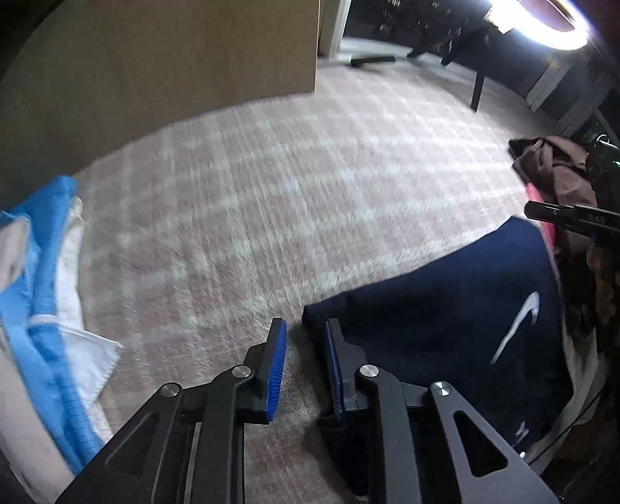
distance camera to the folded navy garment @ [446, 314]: 12cm
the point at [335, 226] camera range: 15cm
